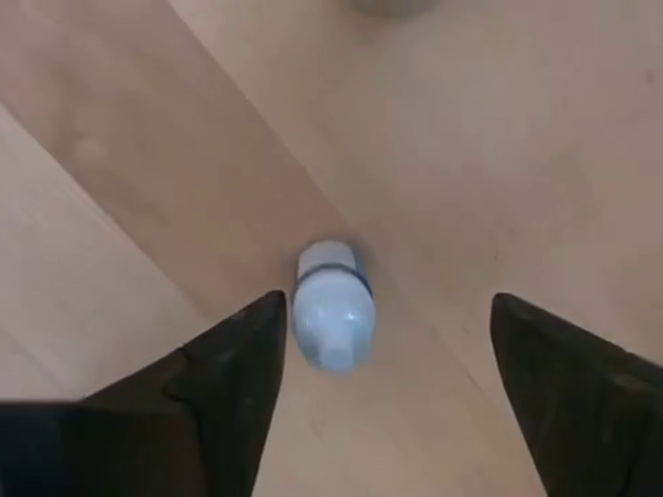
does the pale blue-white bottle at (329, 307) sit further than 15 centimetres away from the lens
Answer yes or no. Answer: no
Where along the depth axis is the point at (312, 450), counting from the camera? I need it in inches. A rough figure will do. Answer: 5 inches
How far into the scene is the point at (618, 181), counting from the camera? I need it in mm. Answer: 119 millimetres
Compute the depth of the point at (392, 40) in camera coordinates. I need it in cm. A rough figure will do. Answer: 11 centimetres
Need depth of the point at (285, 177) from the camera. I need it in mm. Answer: 120 millimetres
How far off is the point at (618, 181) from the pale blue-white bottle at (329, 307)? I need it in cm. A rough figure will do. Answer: 9 centimetres
